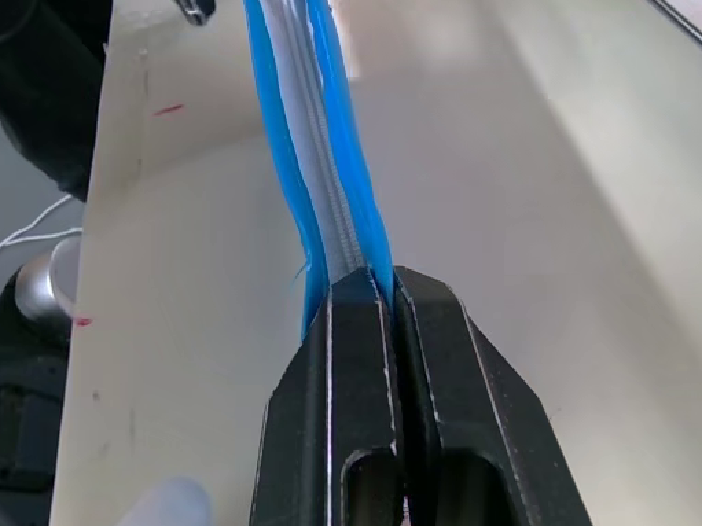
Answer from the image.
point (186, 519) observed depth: 158 millimetres
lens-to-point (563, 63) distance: 191 millimetres
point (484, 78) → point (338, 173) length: 117 millimetres
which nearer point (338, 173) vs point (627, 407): point (338, 173)
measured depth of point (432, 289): 81 millimetres
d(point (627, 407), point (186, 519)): 125 millimetres
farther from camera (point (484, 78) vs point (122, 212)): point (122, 212)
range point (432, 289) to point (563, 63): 147 millimetres
